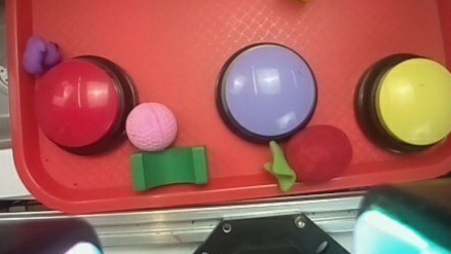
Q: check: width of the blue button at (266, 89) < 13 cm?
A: Yep.
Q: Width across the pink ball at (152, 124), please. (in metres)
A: 0.040 m.
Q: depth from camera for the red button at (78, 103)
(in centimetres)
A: 25.7 cm.
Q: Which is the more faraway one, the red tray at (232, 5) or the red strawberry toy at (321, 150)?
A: The red tray.
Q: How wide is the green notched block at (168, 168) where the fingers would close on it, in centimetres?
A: 2.9 cm.
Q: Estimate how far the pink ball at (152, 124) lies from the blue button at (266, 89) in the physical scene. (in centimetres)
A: 9.2 cm.
